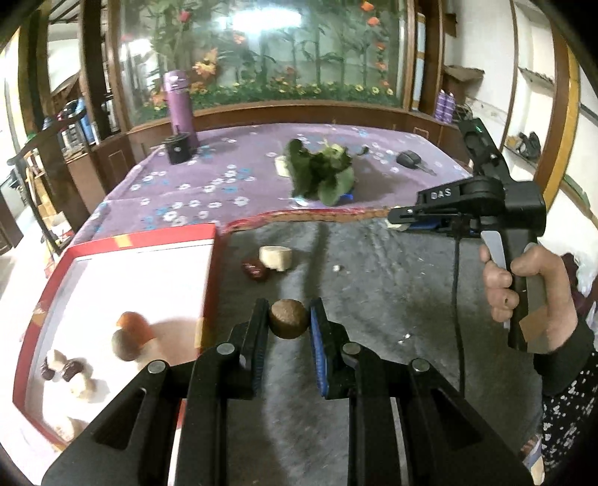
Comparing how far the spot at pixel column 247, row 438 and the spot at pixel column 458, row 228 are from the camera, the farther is the spot at pixel column 458, row 228.
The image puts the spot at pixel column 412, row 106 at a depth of 123.9 cm.
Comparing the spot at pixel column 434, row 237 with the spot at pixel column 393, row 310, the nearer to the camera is the spot at pixel column 393, row 310.
